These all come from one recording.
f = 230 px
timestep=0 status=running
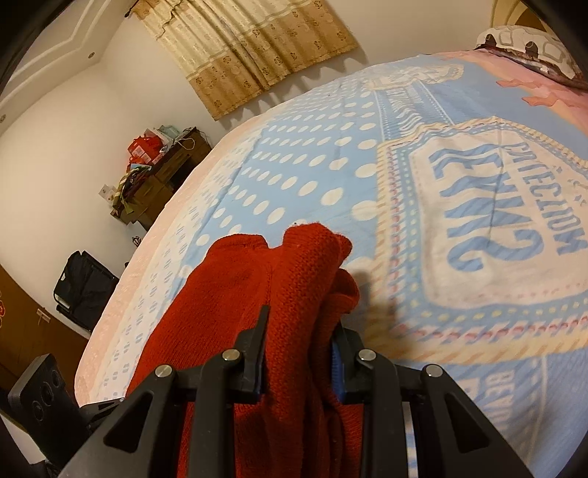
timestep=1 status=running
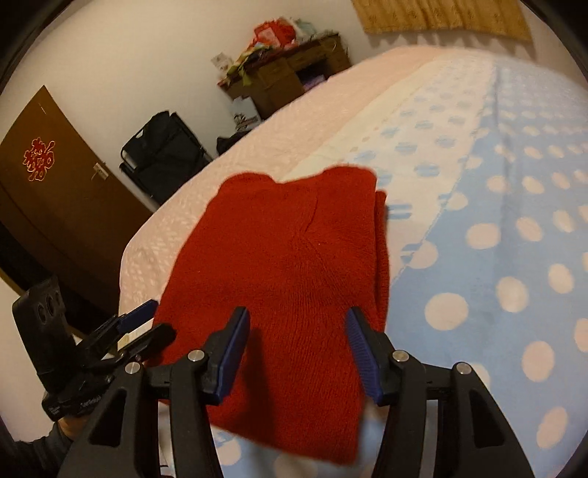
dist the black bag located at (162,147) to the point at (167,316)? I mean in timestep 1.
About 1690 millimeters
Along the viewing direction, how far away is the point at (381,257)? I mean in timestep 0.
About 185 millimeters
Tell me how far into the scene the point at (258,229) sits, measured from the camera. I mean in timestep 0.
About 315 millimeters
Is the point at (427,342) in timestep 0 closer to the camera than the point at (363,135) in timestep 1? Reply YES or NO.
YES
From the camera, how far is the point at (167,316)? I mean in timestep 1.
About 169 millimeters
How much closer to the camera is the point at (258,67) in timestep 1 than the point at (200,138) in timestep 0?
920 millimeters
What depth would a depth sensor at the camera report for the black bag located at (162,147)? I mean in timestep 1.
About 1336 millimeters
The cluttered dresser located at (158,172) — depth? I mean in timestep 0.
About 1681 millimeters
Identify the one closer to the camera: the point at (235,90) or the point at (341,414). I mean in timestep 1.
The point at (341,414)
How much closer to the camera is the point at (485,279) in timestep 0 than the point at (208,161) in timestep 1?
1464 millimeters
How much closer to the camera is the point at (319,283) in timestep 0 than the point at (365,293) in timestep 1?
38 millimeters
